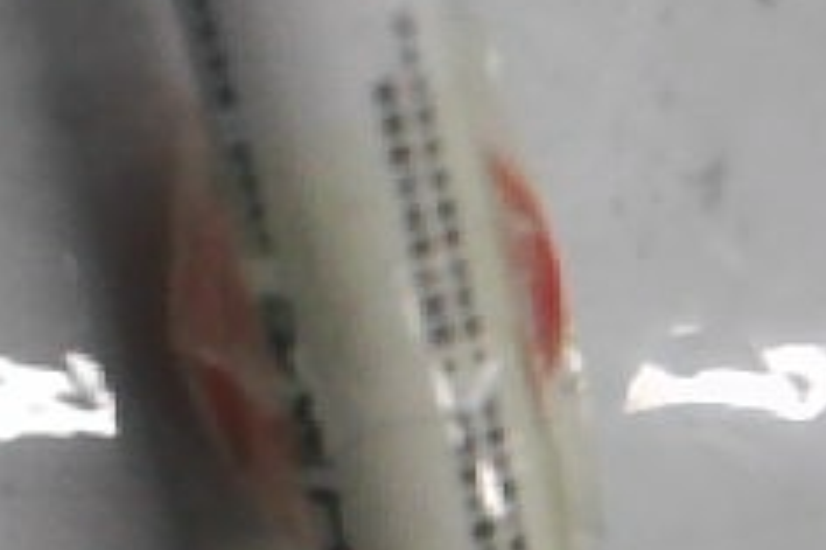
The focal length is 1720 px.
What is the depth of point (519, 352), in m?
0.116
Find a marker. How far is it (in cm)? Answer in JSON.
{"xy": [407, 334], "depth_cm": 10.7}
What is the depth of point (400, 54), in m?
0.104
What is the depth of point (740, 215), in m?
0.152
